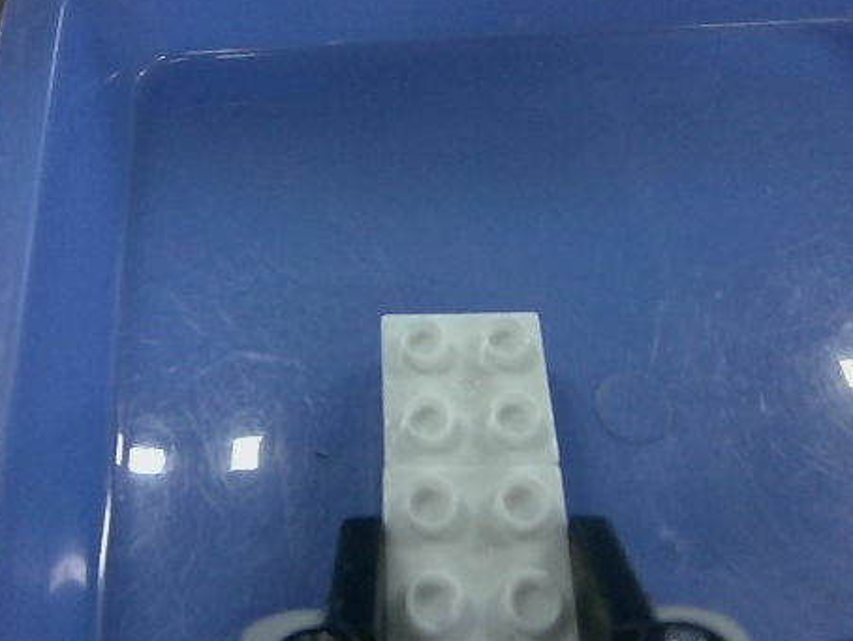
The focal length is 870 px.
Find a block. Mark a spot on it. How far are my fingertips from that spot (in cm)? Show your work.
Where the fingertips would meet: pixel (477, 578), depth ≈ 16.0 cm
Block: pixel (480, 596), depth ≈ 14.3 cm
Ahead = object depth − fingertip depth = 14.3 − 16.0 = -1.7 cm
Right of the fingertips ≈ -0.1 cm
Down from the fingertips ≈ -0.3 cm
Total distance = √(ahead² + right² + down²) = √((-1.7)² + (-0.1)² + (-0.3)²) = 1.7 cm
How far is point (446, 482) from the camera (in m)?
0.153
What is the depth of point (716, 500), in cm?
17.6
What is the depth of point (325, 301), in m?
0.199
